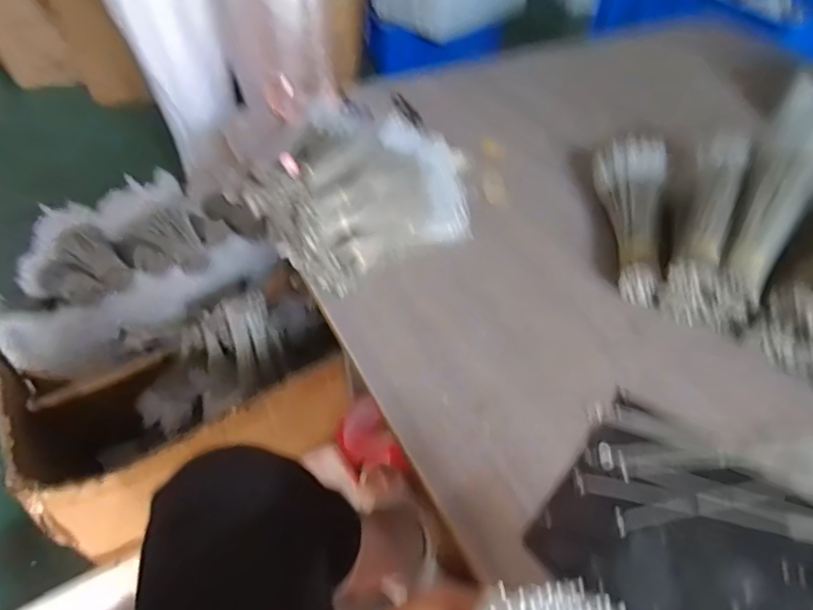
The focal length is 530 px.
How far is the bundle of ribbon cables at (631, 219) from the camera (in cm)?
68.2
